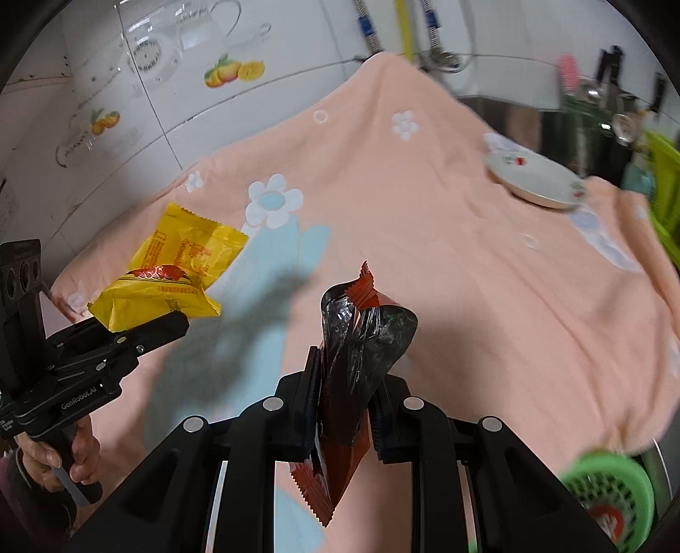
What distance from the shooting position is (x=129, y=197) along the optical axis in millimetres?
345

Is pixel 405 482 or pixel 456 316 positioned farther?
pixel 456 316

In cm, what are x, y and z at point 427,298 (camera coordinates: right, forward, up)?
(8.2, 23.3, -0.9)

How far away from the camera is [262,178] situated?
39.4 centimetres

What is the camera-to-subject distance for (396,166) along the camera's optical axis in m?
0.359

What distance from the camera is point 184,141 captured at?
13.11 inches

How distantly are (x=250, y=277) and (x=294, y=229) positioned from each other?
10.1 cm

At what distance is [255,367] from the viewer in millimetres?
233

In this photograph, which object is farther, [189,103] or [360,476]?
[189,103]

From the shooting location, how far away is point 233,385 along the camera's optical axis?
0.739ft

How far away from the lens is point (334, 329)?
0.307 ft

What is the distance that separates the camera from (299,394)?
3.41 inches

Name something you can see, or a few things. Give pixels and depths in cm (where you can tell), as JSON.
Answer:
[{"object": "yellow wrapper", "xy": [178, 264], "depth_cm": 13.4}, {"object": "green perforated basket", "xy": [611, 494]}]

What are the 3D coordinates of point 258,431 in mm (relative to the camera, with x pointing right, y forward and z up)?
(-23, 64, -41)

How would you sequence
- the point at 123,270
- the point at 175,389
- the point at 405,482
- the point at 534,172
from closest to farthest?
the point at 405,482 < the point at 175,389 < the point at 534,172 < the point at 123,270

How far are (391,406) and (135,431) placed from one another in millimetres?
312

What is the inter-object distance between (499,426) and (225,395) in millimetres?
230

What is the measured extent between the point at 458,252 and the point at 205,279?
24.1 cm
